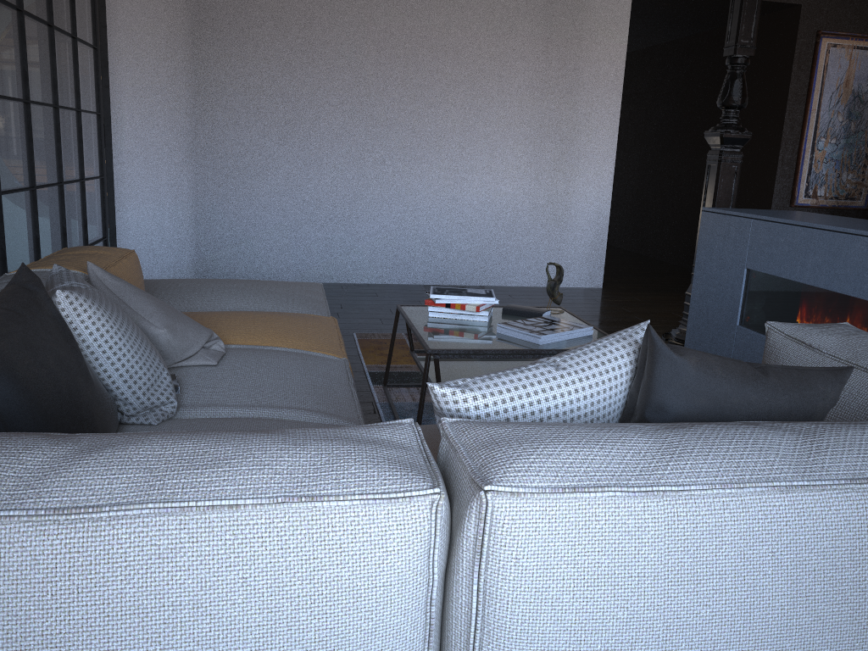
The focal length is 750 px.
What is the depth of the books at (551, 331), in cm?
287.4
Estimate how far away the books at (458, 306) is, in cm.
311.1
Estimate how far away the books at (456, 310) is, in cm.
313.9
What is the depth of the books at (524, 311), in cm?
321.3
